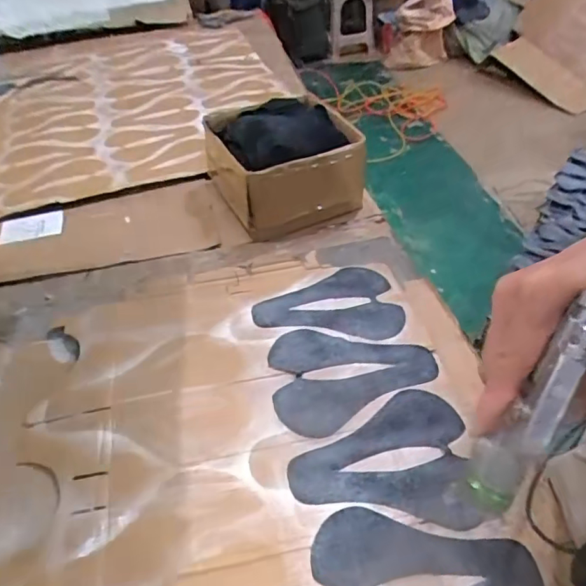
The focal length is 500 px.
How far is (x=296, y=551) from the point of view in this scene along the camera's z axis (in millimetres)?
558

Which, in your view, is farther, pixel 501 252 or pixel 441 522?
pixel 501 252

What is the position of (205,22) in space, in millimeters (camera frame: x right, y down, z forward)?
(-367, -1142, 2163)

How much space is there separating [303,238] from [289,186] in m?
0.119

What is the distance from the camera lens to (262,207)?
1.024 metres

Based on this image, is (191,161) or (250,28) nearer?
(191,161)

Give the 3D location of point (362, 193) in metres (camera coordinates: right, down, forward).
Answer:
(0.155, -0.221, 1.122)

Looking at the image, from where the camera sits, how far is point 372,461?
633mm

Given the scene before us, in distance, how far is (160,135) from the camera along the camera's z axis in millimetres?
1483

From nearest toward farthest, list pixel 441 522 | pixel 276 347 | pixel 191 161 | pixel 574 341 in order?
pixel 574 341 → pixel 441 522 → pixel 276 347 → pixel 191 161

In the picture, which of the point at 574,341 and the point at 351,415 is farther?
the point at 351,415

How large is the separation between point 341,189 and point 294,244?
0.162 m

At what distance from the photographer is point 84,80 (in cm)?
179.2

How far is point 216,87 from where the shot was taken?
168.5 cm

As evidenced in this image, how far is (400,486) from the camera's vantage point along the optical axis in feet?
1.990

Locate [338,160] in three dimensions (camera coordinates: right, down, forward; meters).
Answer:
(0.094, -0.270, 1.027)

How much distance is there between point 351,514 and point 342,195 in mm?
699

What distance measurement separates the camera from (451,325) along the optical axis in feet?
2.677

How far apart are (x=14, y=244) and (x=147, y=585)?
873 mm

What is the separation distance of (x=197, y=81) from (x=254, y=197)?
899mm

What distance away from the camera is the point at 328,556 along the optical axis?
0.553 metres

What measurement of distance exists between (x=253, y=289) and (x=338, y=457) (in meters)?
0.369

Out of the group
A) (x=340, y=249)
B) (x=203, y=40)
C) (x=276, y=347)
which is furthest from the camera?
(x=203, y=40)
